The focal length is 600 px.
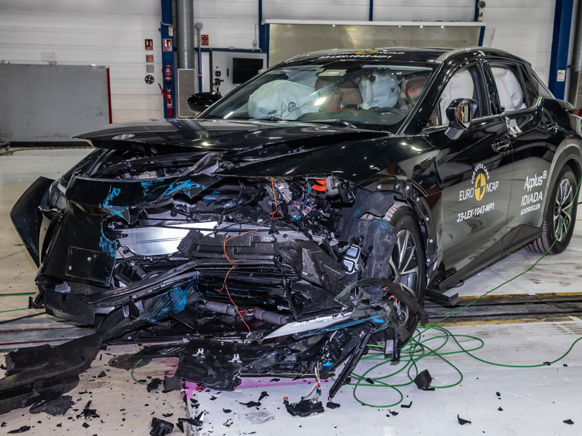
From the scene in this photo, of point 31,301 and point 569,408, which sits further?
point 31,301

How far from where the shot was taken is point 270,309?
2.91 metres

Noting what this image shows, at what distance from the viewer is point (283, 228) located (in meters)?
2.89

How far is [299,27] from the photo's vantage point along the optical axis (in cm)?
1611

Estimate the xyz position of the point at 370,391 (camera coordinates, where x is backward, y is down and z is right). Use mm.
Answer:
(-2938, 846, 388)

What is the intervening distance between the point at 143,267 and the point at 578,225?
17.0ft

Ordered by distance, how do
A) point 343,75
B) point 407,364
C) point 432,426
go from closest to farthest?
1. point 432,426
2. point 407,364
3. point 343,75

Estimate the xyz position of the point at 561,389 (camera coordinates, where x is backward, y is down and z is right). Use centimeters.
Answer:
(-295, 85, 134)

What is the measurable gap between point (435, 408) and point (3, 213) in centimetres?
577

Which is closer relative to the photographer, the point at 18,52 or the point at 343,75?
the point at 343,75

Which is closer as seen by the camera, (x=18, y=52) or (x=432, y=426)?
(x=432, y=426)

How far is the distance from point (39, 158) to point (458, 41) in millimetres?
11727

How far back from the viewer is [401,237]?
3.09 m

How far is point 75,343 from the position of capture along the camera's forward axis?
3036mm

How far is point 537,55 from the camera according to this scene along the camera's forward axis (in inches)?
740

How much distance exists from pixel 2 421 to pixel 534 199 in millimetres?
3722

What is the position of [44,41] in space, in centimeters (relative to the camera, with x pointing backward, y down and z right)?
(-1530, -444, -619)

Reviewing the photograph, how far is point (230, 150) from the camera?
2.76m

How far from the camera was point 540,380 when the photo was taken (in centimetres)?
305

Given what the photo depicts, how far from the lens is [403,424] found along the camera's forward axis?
104 inches

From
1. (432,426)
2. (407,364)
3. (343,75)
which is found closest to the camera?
(432,426)

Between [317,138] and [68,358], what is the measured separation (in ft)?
5.27

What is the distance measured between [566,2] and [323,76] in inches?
687
